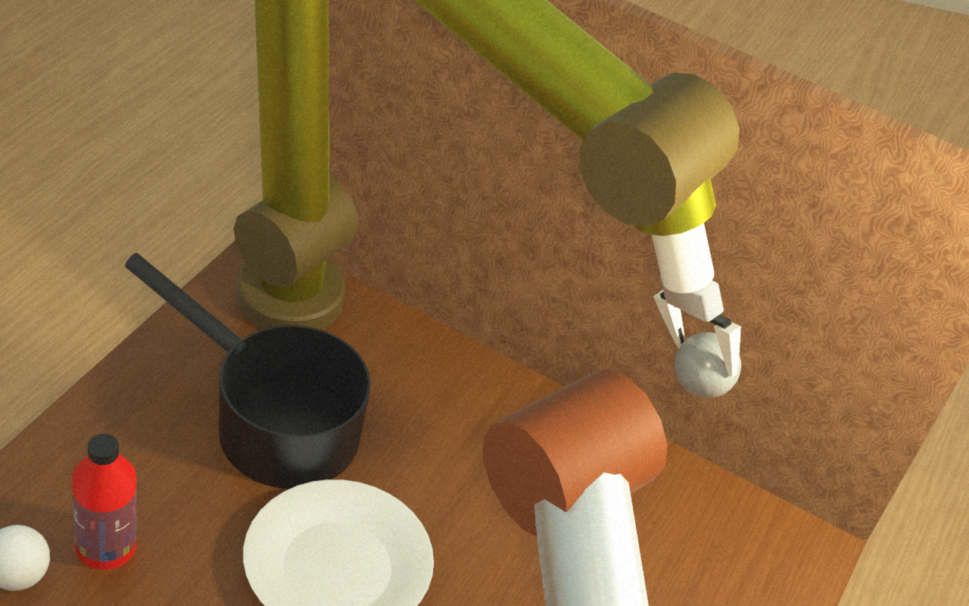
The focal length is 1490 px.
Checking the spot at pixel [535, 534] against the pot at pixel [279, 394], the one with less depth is the spot at pixel [535, 534].
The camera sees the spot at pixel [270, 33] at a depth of 1.61m.
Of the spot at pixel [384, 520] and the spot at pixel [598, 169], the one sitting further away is the spot at pixel [384, 520].
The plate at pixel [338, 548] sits 1.64m from the camera.
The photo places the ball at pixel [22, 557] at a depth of 1.51m.
